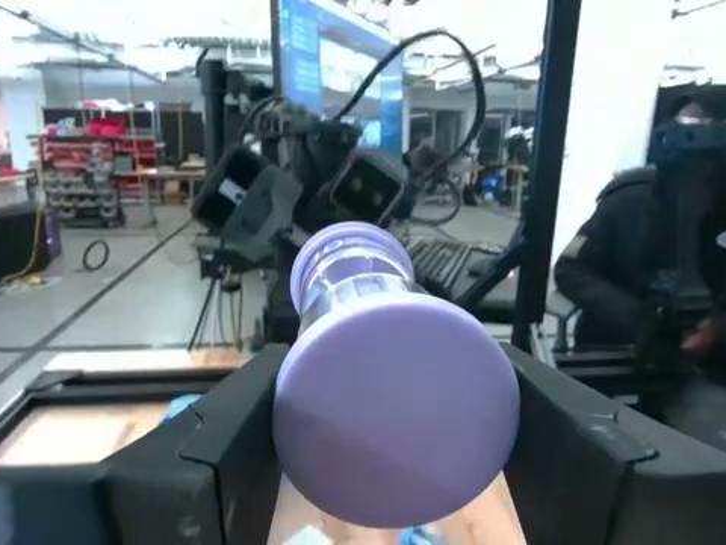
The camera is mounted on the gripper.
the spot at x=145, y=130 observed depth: 4.98 m
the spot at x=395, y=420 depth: 0.09 m
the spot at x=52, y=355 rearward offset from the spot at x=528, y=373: 2.58 m
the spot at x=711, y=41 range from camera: 4.50 m
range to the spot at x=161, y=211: 5.35 m
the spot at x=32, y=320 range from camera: 3.13 m
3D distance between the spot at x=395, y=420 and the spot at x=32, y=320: 3.77 m
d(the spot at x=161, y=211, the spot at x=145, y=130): 0.87 m
